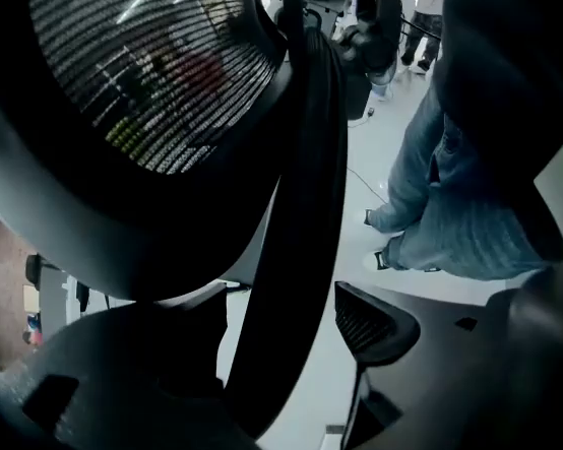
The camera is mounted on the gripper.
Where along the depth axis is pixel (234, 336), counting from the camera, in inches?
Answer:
38.2 inches
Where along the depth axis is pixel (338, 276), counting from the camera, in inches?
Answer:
37.6 inches
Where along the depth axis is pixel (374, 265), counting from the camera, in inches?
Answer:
36.5 inches
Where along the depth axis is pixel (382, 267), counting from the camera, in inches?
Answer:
35.5 inches
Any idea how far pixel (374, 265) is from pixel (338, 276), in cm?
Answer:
25.2 centimetres
